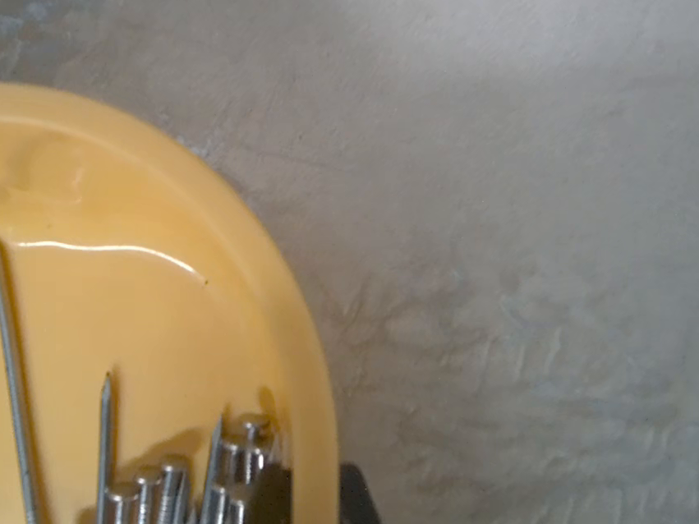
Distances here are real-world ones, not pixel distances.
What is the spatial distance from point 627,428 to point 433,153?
0.219 ft

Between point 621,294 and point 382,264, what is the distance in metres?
0.051

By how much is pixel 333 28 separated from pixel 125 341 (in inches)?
3.46

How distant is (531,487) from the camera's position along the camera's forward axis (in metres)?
0.126

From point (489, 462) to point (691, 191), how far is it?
6.8cm

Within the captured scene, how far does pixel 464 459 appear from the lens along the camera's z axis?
0.421ft

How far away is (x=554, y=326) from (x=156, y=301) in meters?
0.090

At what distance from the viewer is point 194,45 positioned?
140mm

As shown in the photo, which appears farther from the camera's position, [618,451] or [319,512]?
[618,451]

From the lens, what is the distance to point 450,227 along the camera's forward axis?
13.0cm

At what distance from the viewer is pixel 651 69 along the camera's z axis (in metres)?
0.124

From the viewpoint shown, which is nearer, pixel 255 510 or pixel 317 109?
pixel 255 510

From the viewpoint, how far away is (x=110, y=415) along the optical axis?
0.132 m

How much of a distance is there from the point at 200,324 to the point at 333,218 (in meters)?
0.039

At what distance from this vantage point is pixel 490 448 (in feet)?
0.419

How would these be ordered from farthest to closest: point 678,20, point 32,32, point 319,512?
point 32,32, point 678,20, point 319,512

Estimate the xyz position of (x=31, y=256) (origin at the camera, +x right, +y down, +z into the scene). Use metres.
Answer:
(-0.079, -0.002, 0.132)

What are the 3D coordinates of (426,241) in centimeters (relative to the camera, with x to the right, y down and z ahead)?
(1.7, -0.5, 13.0)

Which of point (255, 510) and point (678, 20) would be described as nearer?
point (255, 510)

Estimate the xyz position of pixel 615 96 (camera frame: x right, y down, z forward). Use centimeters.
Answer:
(5.9, -3.5, 12.5)

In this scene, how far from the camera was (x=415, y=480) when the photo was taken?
5.11 inches

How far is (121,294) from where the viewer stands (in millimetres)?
132

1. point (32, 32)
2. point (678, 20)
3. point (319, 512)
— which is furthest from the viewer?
point (32, 32)
